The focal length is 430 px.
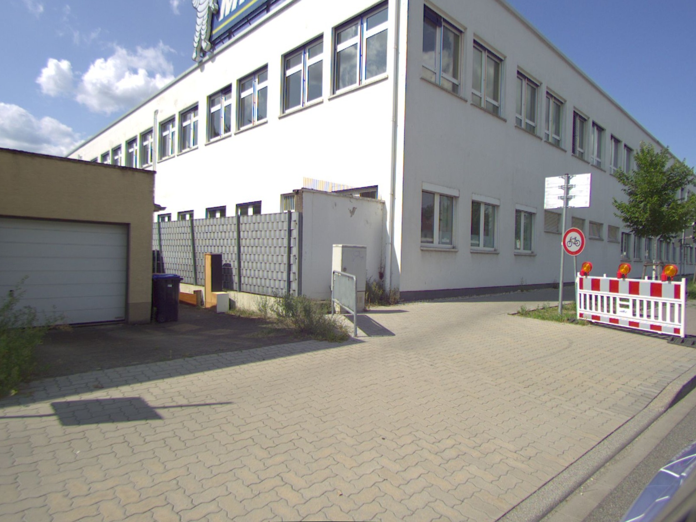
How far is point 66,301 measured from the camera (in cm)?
863

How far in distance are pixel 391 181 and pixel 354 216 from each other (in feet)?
4.90

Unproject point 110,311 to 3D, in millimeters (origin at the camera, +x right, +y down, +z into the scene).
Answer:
(-5207, 1073, 9235)

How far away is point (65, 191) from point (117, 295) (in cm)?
234

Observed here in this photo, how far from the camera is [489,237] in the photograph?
15.5 m

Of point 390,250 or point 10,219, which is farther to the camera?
point 390,250

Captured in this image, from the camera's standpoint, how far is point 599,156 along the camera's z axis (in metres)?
23.7

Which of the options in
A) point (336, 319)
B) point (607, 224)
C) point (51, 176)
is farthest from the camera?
point (607, 224)

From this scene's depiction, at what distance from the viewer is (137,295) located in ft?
30.6

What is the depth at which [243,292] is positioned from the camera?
11.7 m

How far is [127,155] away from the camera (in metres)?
28.7

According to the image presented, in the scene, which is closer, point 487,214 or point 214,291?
point 214,291

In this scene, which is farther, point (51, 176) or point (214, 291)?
point (214, 291)

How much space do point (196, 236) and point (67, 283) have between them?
5.00 m

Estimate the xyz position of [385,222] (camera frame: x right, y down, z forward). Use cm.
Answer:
(104, -103, 1220)

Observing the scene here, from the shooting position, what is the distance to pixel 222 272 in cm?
1234

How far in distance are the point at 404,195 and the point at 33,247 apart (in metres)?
8.60

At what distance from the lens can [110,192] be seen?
888 cm

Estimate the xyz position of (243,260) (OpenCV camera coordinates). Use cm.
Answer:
(-290, 0, 1180)

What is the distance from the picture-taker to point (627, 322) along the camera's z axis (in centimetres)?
879

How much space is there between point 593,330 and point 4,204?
11.3m

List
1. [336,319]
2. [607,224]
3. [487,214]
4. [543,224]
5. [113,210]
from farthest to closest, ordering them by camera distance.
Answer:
[607,224], [543,224], [487,214], [113,210], [336,319]

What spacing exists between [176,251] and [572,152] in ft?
58.3
